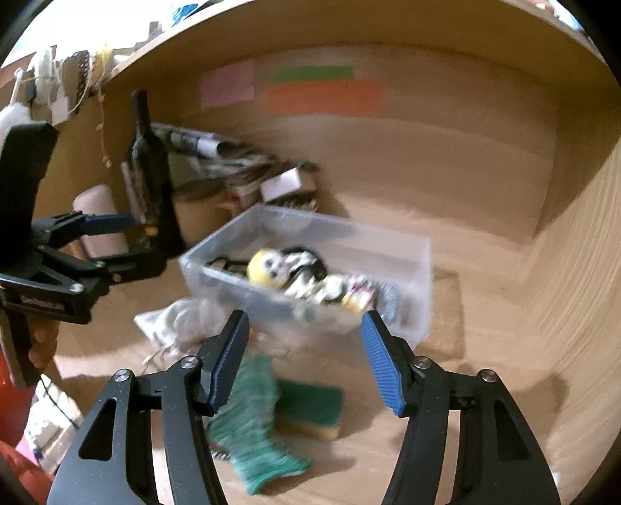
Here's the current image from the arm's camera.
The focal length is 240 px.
Prompt: At what distance from the camera does the limp green cloth seen at (251, 419) appear (mm)? No need to be exact.
Response: 134

Prompt: Tell me the distance from the viewpoint to pixel (300, 439). Report lengths in mm. No need to be exact.
Response: 160

Prompt: Which is the more distant of pixel (294, 378) and pixel (380, 451)?
Response: pixel (294, 378)

